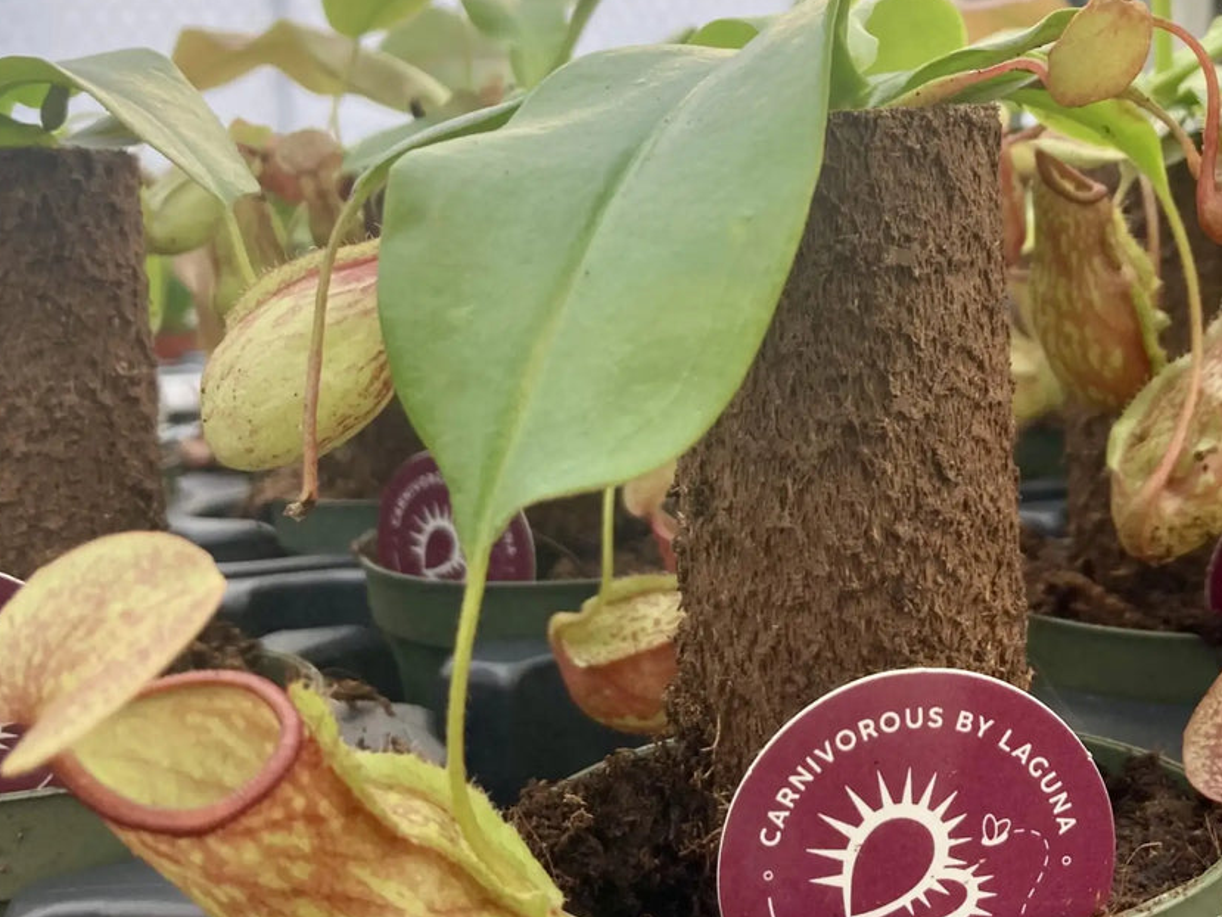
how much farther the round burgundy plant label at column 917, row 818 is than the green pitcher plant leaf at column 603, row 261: 5.7 cm
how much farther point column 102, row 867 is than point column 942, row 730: 10.0 cm
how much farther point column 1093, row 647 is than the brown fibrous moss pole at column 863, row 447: 18.3 cm
